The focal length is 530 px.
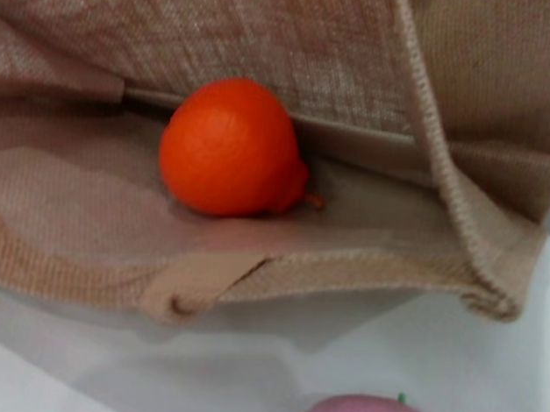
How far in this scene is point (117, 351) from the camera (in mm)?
263

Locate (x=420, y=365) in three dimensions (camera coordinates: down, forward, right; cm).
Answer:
(7.5, 25.2, 6.9)

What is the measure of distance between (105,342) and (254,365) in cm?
7.6

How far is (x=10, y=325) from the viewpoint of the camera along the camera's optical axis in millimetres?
275

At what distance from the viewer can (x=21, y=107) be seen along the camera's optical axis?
0.368 m

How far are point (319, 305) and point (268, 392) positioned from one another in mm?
52

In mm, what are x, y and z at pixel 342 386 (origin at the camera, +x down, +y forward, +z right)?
(83, 246, 31)

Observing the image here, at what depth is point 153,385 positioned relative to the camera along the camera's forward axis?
0.250 metres

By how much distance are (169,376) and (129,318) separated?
1.61 inches

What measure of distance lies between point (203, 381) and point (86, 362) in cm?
5.9

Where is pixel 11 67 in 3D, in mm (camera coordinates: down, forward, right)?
(-85, 333, -162)

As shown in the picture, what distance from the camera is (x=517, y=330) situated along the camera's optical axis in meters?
0.262

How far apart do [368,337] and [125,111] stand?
0.234 metres

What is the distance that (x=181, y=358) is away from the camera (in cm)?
25.8

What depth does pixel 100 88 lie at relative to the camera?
1.175ft

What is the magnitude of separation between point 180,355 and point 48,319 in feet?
0.242

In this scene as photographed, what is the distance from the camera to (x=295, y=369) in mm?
252

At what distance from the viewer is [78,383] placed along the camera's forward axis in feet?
0.826
